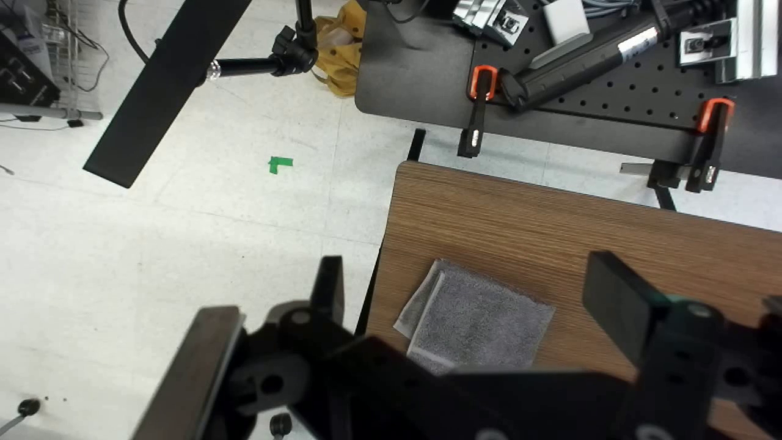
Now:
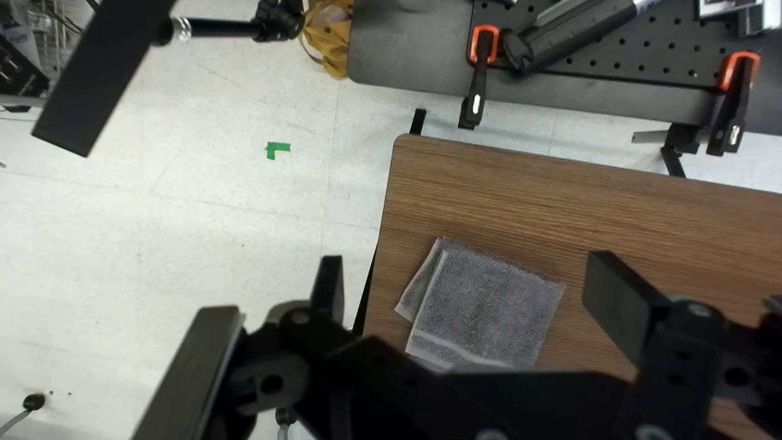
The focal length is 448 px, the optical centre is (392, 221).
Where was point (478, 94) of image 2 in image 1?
[476, 129]
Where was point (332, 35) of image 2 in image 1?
[337, 57]
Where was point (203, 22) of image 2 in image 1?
[230, 62]
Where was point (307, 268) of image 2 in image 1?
[305, 281]
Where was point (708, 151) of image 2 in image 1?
[687, 188]
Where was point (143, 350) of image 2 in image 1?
[140, 358]
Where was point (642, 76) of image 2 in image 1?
[627, 116]
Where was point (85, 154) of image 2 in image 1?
[128, 186]
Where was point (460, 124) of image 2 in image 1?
[460, 153]
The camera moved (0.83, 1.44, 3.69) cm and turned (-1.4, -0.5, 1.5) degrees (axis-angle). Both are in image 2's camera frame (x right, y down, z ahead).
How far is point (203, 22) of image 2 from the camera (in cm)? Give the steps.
In image 1: (230, 62)
Lens distortion: small
Corrected for the turn = (230, 62) rotated by (1.4, 0.5, -1.5) degrees = (229, 54)
Parallax in y = 54 − 22 = 32 px
Pixels from centre = 54 − 221 = -167 px
Depth = (focal length × move down − pixels from centre × move ahead) / parallax = (448 × 1.44 − (-167) × 3.69) / 32 = (645.12 − (-616.23)) / 32 = 1261.35 / 32 = 39.4 cm
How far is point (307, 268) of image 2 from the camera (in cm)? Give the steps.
In image 1: (305, 281)
Lens distortion: small
Corrected for the turn = (305, 281) rotated by (1.4, 0.5, -1.5) degrees = (311, 272)
Parallax in x = 311 − 307 = 4 px, too small to triangulate
Estimated depth ≈ 151.4 cm
